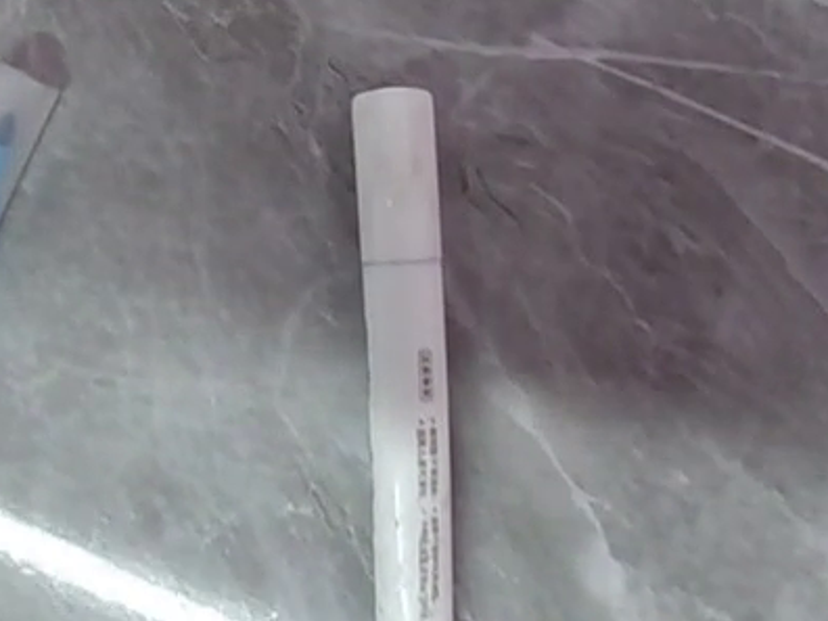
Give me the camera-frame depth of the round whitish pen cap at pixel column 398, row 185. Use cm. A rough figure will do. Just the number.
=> 16
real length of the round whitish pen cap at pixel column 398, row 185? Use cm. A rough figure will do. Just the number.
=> 3
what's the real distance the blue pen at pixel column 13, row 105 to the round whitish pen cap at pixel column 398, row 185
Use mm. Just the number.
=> 82
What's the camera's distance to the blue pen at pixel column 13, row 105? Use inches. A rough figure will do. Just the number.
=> 7
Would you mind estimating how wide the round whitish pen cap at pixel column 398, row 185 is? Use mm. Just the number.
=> 14
